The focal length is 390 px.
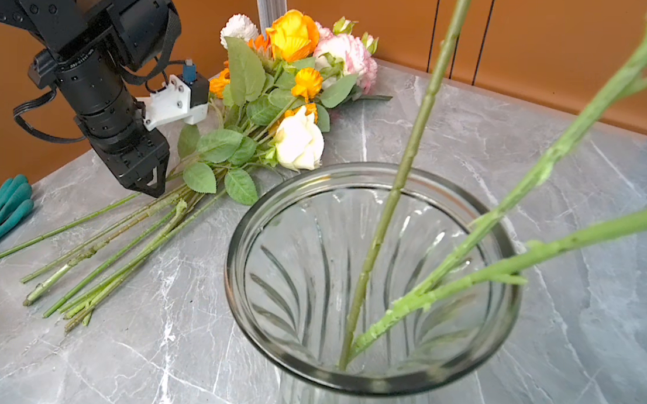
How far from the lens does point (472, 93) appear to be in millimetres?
632

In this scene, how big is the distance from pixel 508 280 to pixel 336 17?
28.76 inches

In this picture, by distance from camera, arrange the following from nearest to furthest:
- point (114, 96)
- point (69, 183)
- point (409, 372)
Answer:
point (409, 372)
point (114, 96)
point (69, 183)

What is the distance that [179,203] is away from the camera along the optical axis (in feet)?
1.527

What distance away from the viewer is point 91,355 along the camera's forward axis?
1.127 ft

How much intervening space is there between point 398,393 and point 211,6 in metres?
0.786

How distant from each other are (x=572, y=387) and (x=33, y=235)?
0.598 meters

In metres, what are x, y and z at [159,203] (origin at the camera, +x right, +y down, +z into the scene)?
(-0.206, 0.000, 0.464)

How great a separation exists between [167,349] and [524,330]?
313mm

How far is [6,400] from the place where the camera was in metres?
0.305

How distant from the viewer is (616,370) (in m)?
0.353

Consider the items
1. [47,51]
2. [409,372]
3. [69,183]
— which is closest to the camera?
[409,372]

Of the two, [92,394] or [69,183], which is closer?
[92,394]

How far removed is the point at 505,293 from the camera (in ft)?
0.457

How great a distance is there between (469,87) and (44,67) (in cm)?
55.9

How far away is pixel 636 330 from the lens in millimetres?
378

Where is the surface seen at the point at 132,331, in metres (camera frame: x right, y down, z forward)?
(-0.197, 0.124, 0.364)

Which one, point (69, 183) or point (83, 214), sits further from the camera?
point (69, 183)

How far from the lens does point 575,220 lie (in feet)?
1.513

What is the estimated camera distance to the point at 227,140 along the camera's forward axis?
0.499 meters

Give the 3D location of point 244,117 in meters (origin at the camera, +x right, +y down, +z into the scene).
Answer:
(-0.114, -0.110, 0.555)

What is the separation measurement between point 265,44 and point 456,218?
1.570 ft

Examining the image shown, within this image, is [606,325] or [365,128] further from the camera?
[365,128]
